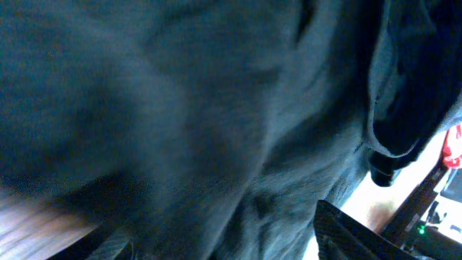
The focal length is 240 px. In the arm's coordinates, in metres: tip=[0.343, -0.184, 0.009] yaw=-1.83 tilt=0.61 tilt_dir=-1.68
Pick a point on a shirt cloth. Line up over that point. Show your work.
Shirt cloth: pixel (216, 108)
Where the gripper would land: (213, 197)
Gap right in the image ~ 0.003 m
Gap up in the image ~ 0.041 m
Image right, in the arm's axes = (cos(yaw), sin(yaw)) = (cos(-1.83), sin(-1.83)) = (-0.256, -0.967)
Image up, in the arm's axes = (-sin(yaw), cos(yaw)) = (0.967, -0.256)
Move = gap right * image right + gap up * image up = 0.003 * (-0.256, -0.967) + 0.041 * (0.967, -0.256) = (0.039, -0.013) m
New position = tip + move = (0.343, -0.184) + (0.039, -0.013) = (0.382, -0.197) m
Distance to move = sqrt(0.039**2 + (-0.013)**2) = 0.041 m
Lined up to begin with (within 0.02 m)? 0.041 >= 0.02, so no
